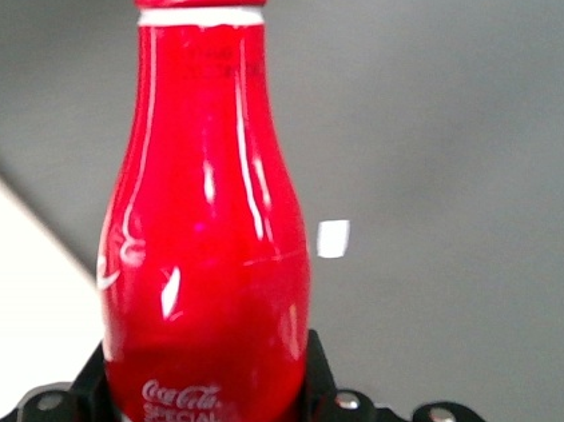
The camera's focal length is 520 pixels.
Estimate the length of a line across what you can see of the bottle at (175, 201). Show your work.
Actual size ~ 3.7 cm
Edges: (110, 201), (297, 201)
Size in the image = 297 - 110 = 187 px
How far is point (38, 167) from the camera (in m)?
0.379
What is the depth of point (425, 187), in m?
0.389
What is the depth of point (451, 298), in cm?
40.8
